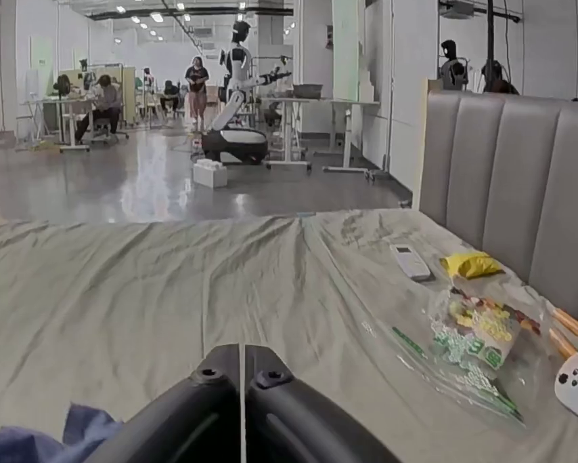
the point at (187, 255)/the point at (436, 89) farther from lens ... point at (436, 89)
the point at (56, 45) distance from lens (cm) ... 574.4
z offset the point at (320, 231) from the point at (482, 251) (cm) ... 13.3
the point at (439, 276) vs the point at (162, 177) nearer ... point at (439, 276)
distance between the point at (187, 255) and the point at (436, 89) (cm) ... 80.5
